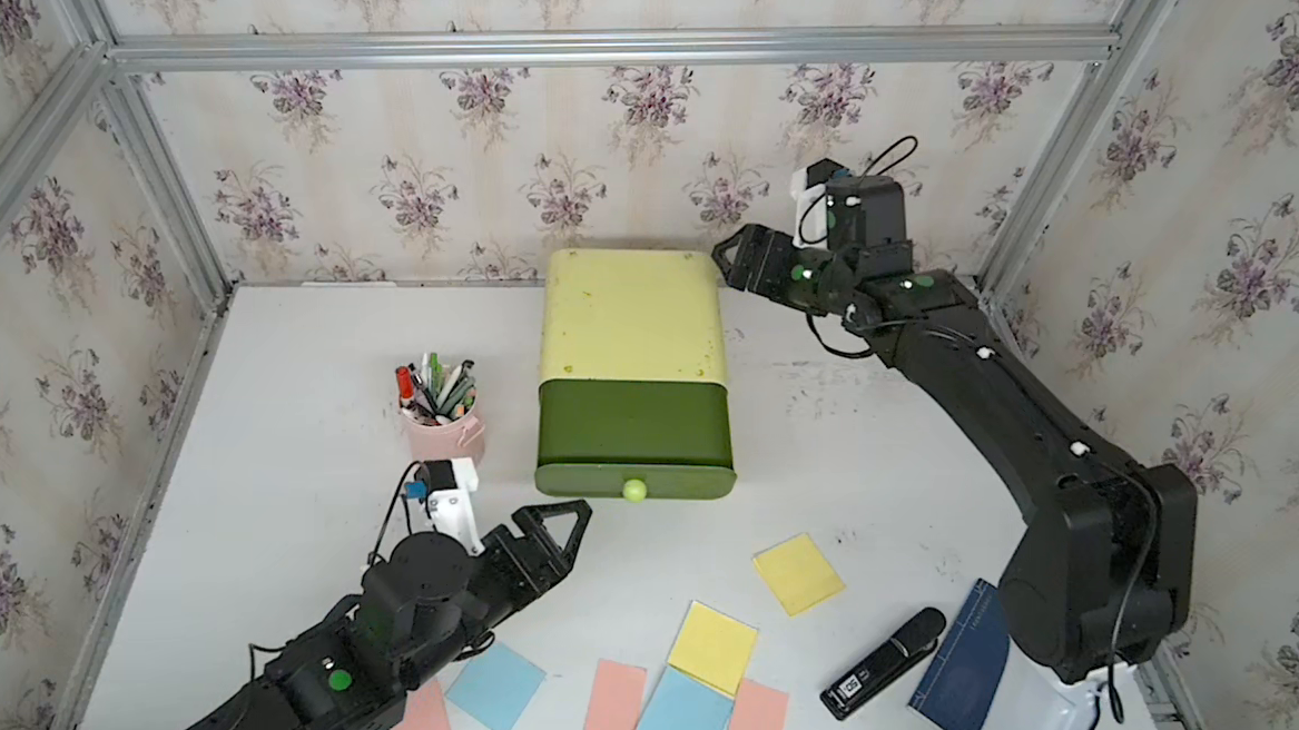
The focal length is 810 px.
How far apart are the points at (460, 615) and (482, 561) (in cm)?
7.2
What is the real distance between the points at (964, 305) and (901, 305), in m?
0.05
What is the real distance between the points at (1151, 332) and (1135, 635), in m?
0.61
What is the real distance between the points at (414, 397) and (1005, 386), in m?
0.63
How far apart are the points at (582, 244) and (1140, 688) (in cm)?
86.7
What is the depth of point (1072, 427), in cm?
53.2
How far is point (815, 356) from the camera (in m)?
1.15
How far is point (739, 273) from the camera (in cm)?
81.1
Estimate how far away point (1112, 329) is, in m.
1.04
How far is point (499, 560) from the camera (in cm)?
65.9
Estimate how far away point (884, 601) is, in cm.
91.8
